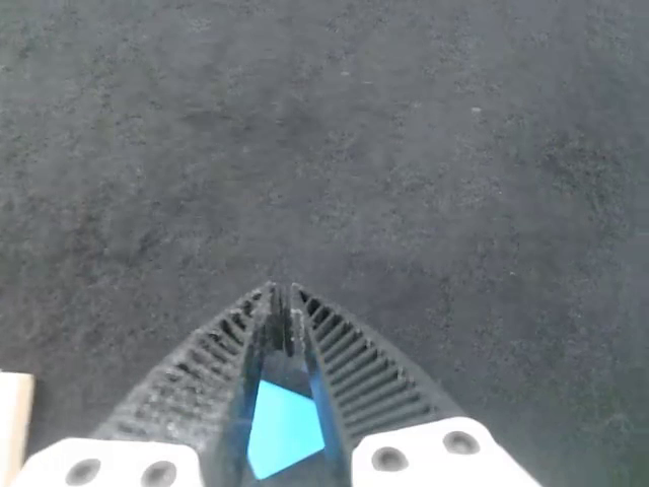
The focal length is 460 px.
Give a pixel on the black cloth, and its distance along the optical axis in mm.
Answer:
(456, 152), 158 mm

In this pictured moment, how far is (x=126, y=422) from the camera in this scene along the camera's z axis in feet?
0.27

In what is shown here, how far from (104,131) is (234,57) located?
0.05 metres

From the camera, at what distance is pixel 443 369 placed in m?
0.14

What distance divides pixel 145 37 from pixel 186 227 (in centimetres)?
7.2

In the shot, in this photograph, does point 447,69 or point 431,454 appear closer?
point 431,454

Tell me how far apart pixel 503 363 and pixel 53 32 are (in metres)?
0.19

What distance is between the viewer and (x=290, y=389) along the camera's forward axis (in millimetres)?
143

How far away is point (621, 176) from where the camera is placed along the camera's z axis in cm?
15.6

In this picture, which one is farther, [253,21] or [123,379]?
[253,21]

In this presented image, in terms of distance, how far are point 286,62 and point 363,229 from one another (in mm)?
66

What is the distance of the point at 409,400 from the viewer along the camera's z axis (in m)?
0.09

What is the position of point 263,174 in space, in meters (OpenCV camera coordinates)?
(-0.019, -0.021, 0.156)

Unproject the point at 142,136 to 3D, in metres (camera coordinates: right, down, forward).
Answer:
(-0.061, -0.034, 0.159)

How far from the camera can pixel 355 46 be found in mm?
165

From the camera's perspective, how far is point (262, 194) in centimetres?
15.5

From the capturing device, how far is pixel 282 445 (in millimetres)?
135

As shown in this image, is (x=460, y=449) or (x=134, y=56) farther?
(x=134, y=56)
